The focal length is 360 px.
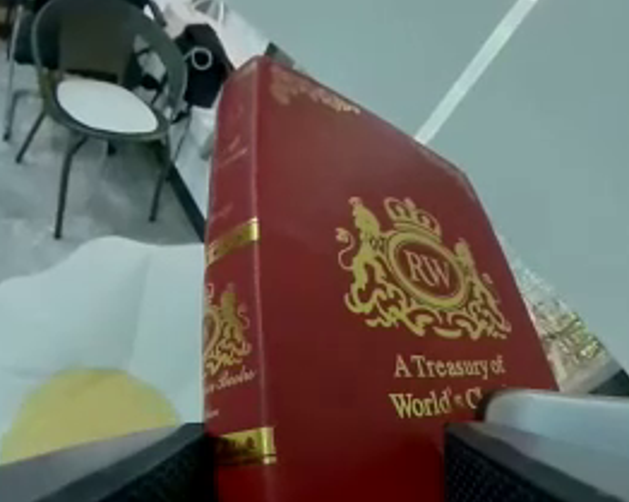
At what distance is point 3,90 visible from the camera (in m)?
1.345

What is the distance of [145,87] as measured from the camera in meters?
1.356

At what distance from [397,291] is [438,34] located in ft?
3.441

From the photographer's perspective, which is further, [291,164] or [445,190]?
[445,190]

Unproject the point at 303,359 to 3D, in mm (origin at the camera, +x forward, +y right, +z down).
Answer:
(87, -3, 26)

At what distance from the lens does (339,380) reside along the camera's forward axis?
0.089 metres

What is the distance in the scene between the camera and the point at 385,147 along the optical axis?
0.454ft

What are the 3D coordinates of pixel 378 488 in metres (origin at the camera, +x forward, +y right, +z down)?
(0.079, 0.015, 0.059)

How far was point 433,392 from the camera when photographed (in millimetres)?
101

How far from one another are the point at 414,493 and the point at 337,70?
1.243 metres

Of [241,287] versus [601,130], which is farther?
[601,130]

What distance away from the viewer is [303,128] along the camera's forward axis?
4.73 inches

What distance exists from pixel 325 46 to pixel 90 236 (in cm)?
103.3

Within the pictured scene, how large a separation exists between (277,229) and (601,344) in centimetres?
92.5

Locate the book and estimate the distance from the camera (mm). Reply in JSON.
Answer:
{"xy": [346, 433], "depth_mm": 83}

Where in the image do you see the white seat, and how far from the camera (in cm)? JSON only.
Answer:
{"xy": [44, 337], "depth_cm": 60.7}

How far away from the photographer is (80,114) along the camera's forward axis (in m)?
0.923

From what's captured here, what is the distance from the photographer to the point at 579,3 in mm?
645

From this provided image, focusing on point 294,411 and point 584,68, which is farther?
point 584,68
